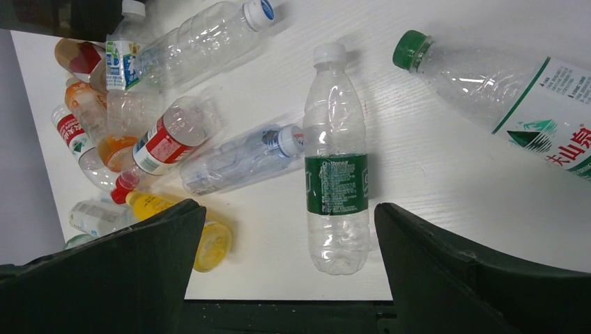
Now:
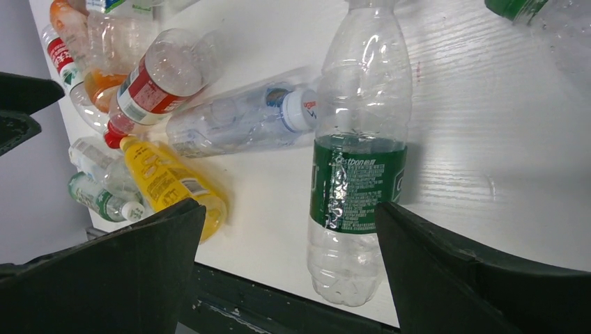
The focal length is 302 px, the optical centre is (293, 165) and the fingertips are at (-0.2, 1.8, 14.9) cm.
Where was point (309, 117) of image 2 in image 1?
[298, 144]
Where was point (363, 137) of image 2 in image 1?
[338, 151]
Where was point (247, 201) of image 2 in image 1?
[249, 226]
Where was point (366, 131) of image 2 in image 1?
[339, 147]
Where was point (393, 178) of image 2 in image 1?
[361, 173]
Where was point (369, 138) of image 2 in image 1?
[341, 149]
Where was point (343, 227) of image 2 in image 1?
[334, 211]
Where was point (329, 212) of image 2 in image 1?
[322, 202]
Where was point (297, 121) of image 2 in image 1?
[290, 147]
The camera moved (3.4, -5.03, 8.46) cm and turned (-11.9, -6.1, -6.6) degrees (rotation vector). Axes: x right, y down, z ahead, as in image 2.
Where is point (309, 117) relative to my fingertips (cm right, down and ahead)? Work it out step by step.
Same point in image 1: (298, 144)
Lens distortion: small
Corrected for the turn = (298, 144) rotated by (11.9, 6.1, 6.6) degrees = (337, 81)
Shift in y = 81 - 117 = -36 px
Pixels from centre = 81 - 165 = -84 px
Depth = (focal length * move down - pixels from centre * move ahead) / shift = (302 * (-5.03) - (-84) * 8.46) / (-36) = (-1519.06 - (-710.64)) / (-36) = -808.42 / (-36) = 22.5 cm
Right of the camera = (x - centre x) * depth / focal length = (309 - 293) * 22.5 / 302 = 1.2 cm
Down from the camera = (y - centre y) * depth / focal length = (117 - 165) * 22.5 / 302 = -3.6 cm
From the fingertips = (right, down, depth) - fingertips = (1.2, -3.6, 22.5) - (-0.2, 1.8, 14.9) = (1.4, -5.4, 7.6) cm
Between the fingers? no
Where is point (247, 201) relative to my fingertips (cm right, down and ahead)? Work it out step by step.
Same point in image 1: (249, 226)
Lens distortion: small
Corrected for the turn = (249, 226) rotated by (11.9, 6.1, 6.6) degrees = (279, 159)
Shift in y = 159 - 201 = -42 px
Pixels from centre = 159 - 165 = -6 px
Depth = (focal length * move down - pixels from centre * move ahead) / shift = (302 * (-5.03) - (-6) * 8.46) / (-42) = (-1519.06 - (-50.76)) / (-42) = -1468.3 / (-42) = 35.0 cm
Right of the camera = (x - centre x) * depth / focal length = (247 - 293) * 35.0 / 302 = -5.3 cm
Down from the camera = (y - centre y) * depth / focal length = (201 - 165) * 35.0 / 302 = 4.2 cm
From the fingertips = (right, down, depth) - fingertips = (-5.3, 4.2, 35.0) - (-0.2, 1.8, 14.9) = (-5.1, 2.4, 20.1) cm
Between the fingers? no
